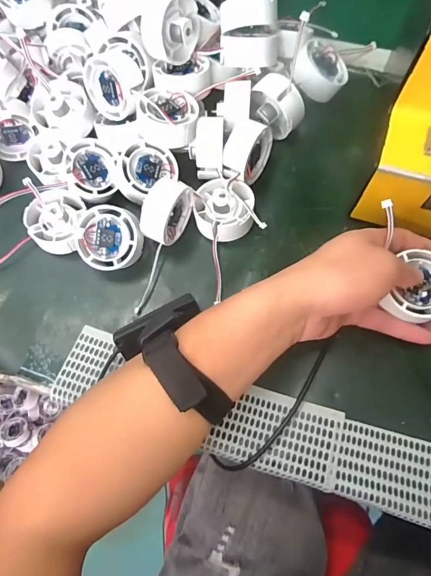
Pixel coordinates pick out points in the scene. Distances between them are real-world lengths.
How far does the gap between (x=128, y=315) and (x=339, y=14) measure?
64.5 cm

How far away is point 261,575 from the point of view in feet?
1.231

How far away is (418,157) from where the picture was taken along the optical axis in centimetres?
29.0

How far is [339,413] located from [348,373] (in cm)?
3.2

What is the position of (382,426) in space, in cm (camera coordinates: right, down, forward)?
(12.6, 10.5, 29.5)

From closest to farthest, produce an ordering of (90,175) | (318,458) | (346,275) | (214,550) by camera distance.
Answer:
(346,275) → (318,458) → (90,175) → (214,550)

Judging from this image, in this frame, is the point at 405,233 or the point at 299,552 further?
the point at 299,552

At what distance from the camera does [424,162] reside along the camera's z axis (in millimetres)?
288

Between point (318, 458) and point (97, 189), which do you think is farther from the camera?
point (97, 189)

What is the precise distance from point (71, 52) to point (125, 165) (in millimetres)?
159

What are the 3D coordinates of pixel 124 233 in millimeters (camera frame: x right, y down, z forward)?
(-79, -47, 329)

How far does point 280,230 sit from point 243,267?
4.9 cm

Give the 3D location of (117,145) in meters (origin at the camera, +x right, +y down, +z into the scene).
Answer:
(-0.092, -0.134, 0.362)

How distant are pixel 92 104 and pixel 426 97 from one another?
28.5 cm

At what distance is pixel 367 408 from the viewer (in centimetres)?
29.9

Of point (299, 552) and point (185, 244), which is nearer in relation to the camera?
point (185, 244)

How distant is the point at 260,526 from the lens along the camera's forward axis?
0.386 metres

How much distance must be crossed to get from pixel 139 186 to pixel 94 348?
0.148m

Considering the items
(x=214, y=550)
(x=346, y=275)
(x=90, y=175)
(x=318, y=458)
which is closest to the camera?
(x=346, y=275)

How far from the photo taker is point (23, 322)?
33.5cm

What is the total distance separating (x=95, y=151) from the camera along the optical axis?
0.356m

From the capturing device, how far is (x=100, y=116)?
37.1 centimetres

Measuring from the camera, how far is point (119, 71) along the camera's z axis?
0.333 meters
